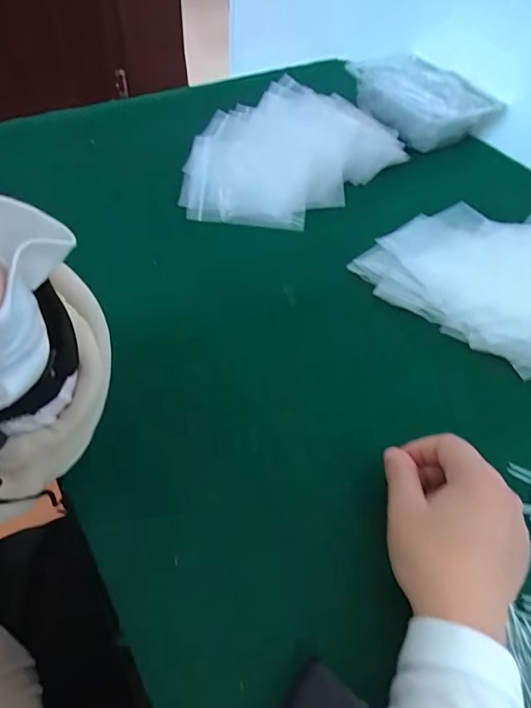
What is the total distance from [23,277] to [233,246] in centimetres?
32.7

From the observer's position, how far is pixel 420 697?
0.192m

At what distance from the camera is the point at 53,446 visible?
0.672ft

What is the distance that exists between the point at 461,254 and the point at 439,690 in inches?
14.13

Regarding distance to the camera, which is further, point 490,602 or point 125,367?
point 125,367

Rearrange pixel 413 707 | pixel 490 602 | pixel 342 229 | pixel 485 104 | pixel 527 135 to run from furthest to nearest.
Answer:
pixel 527 135 → pixel 485 104 → pixel 342 229 → pixel 490 602 → pixel 413 707

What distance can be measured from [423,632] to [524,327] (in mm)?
261

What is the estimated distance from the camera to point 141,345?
1.883 ft

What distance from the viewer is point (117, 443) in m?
0.585

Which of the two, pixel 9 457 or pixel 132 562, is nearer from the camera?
pixel 9 457

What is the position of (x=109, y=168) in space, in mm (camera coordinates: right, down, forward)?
(-196, -234, 563)

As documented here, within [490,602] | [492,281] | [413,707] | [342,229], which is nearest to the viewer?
[413,707]

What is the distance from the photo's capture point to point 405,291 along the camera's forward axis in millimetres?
398

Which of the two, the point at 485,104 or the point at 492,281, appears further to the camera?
the point at 485,104

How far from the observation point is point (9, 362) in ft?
0.460

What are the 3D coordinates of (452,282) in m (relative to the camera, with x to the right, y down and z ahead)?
(0.169, -0.065, 0.404)

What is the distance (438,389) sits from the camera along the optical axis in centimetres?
44.2

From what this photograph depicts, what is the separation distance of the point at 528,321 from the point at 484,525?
0.687 feet

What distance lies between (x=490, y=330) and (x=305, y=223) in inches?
8.10

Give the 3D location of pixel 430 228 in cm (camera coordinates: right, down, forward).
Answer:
(16.9, -12.8, 45.8)

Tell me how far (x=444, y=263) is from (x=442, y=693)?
0.339 metres

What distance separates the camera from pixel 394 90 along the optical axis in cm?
55.3

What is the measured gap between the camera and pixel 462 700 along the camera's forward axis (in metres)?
0.183
